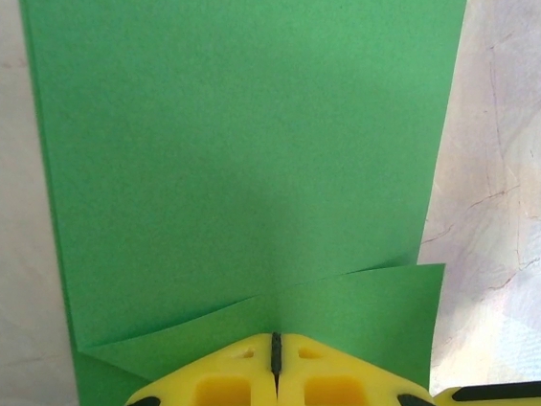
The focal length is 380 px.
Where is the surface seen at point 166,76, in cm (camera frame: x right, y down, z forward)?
(-1.7, -2.1, 6.2)

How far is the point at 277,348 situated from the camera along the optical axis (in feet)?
0.261

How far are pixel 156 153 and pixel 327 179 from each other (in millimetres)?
41

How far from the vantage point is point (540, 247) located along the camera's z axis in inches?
7.45

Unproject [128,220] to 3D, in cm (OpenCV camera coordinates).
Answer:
(-2.4, 0.3, 6.5)

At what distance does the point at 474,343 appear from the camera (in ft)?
0.563

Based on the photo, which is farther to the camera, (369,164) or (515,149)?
(515,149)

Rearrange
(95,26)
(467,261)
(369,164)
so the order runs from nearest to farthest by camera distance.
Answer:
(95,26) → (369,164) → (467,261)

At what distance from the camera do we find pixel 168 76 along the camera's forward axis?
0.063 meters

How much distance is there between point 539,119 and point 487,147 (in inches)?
1.53

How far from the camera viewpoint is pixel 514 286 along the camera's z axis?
0.182 metres

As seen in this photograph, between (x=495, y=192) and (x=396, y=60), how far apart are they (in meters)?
0.081

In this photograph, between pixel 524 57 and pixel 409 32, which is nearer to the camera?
pixel 409 32

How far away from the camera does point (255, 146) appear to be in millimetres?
76

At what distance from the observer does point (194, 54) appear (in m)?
0.064

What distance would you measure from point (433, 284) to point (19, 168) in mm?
121

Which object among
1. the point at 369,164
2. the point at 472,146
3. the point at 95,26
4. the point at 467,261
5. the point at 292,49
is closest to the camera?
the point at 95,26

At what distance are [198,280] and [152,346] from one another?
16 millimetres

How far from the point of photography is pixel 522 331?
20.8 centimetres

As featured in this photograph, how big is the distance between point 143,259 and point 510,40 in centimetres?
13.0

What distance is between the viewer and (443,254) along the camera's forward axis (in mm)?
132

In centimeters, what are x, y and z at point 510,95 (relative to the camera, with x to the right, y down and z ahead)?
(8.4, -3.7, 13.0)

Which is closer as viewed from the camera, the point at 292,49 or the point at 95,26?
the point at 95,26
